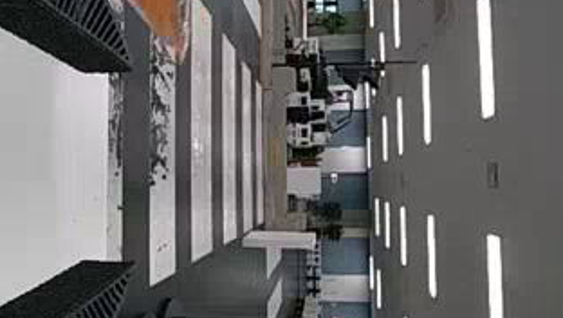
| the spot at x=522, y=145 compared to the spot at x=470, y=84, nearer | spot at x=522, y=145 |
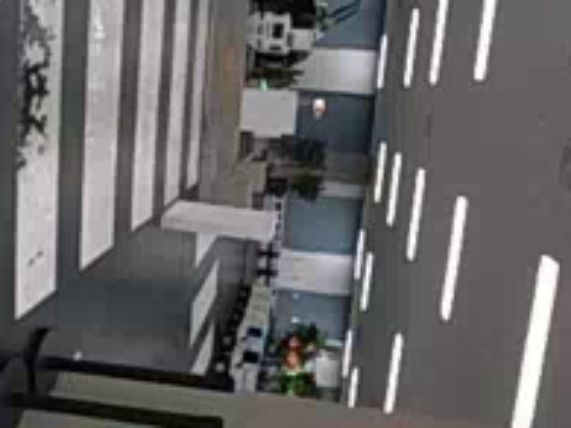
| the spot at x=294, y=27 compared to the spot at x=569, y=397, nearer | spot at x=569, y=397 |
